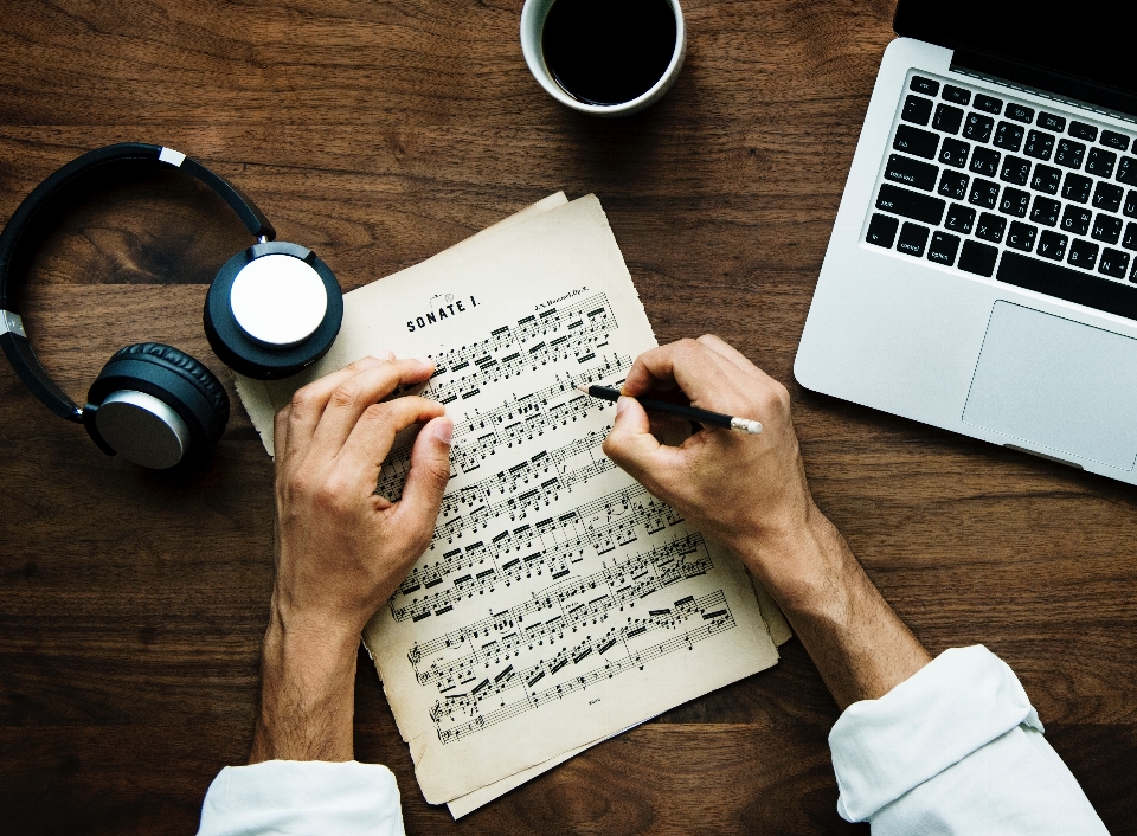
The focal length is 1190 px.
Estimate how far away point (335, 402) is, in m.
0.71
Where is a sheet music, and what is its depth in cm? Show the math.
Position in the image: (535, 514)
Opposite edges: (498, 235), (569, 751)
Size in the image = sqrt((569 - 498)^2 + (751 - 235)^2) = 521 px
Real size ≈ 32.3 cm
Distance from the camera = focal length * real size / size in the image = 1190 * 32.3 / 521 = 73.8 cm
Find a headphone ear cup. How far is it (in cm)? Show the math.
Position in the image: (156, 406)
Opposite edges: (88, 396), (227, 417)
Size in the image = sqrt((227 - 88)^2 + (417 - 396)^2) = 141 px
Real size ≈ 8.2 cm
Distance from the camera = focal length * real size / size in the image = 1190 * 8.2 / 141 = 69.2 cm
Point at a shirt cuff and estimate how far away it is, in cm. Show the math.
Position in the image: (924, 728)
Opposite edges: (839, 780), (1012, 671)
Size in the image = sqrt((1012 - 839)^2 + (780 - 671)^2) = 204 px
Real size ≈ 11.6 cm
Distance from the camera = focal length * real size / size in the image = 1190 * 11.6 / 204 = 67.7 cm
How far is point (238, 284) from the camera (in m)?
0.70
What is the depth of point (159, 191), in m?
0.75
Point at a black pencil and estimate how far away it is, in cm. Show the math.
Position in the image: (681, 410)
Opposite edges: (577, 386), (759, 429)
Size in the image = sqrt((759 - 577)^2 + (429 - 386)^2) = 187 px
Real size ≈ 10.5 cm
Distance from the camera = focal length * real size / size in the image = 1190 * 10.5 / 187 = 66.8 cm
